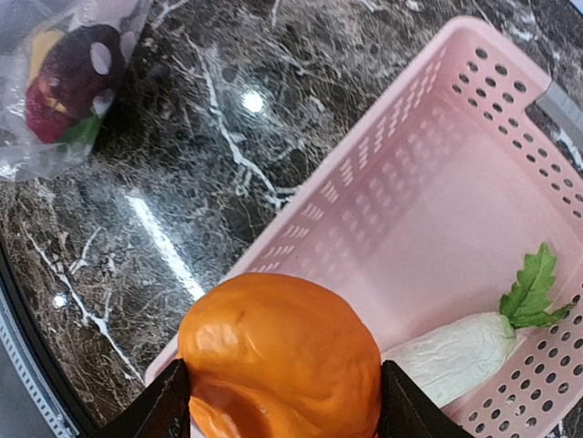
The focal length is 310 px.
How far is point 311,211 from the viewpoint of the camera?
17.1 cm

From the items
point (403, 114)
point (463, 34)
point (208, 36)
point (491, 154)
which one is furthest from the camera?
point (208, 36)

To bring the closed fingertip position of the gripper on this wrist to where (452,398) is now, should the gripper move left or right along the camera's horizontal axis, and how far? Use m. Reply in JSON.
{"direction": "right", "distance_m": 0.106}

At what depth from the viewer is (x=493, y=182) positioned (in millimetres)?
194

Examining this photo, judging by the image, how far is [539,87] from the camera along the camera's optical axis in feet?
0.392

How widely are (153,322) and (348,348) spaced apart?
226 millimetres

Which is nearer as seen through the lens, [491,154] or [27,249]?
[491,154]

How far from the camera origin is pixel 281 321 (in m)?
0.080

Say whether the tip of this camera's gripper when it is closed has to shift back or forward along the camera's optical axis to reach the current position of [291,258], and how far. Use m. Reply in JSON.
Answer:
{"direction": "forward", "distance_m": 0.132}

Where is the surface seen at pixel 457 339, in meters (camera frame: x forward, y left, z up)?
(0.162, -0.107, -0.074)

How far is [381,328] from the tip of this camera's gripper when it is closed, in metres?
0.140

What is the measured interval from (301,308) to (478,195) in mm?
183

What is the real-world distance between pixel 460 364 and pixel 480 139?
15.9 centimetres

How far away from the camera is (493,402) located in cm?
17.2

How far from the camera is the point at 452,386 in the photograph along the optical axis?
0.153m

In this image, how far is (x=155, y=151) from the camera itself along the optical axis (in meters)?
0.256

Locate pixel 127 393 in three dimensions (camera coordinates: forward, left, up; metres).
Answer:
(0.261, 0.162, -0.180)

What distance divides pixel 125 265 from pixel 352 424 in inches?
9.89

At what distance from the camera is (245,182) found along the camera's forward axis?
0.780ft

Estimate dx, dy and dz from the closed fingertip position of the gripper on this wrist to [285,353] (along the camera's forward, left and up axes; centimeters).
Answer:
(-1.9, 0.0, 1.8)

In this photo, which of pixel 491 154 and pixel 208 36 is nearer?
pixel 491 154

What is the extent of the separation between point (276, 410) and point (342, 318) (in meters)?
0.032

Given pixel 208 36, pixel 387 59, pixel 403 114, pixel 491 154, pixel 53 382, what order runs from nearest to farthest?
pixel 403 114
pixel 491 154
pixel 387 59
pixel 208 36
pixel 53 382

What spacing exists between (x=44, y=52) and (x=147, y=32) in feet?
0.470

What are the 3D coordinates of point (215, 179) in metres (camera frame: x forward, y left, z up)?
(0.243, 0.054, 0.032)

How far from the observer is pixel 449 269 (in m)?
0.201

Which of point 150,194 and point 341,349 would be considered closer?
point 341,349
